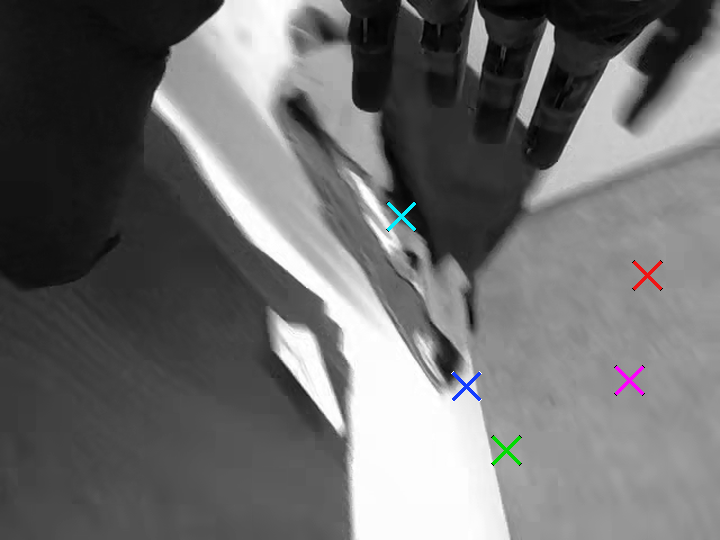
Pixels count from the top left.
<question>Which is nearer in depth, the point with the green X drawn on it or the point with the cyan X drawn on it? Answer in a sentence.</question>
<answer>That would be the point with the cyan X drawn on it.</answer>
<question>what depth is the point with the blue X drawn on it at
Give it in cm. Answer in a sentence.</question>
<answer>It's roughly 62.8 centimeters from the lens.</answer>
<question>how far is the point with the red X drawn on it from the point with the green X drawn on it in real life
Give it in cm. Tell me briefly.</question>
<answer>Around 33.9 centimeters, point to point.</answer>
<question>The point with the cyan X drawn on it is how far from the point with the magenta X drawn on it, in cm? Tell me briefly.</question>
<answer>Looks like 39.6 centimeters.</answer>
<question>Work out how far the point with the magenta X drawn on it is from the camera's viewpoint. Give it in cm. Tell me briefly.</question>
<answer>Approximately 59.2 centimeters.</answer>
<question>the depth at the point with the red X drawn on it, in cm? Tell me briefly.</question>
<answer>Roughly 66.5 centimeters.</answer>
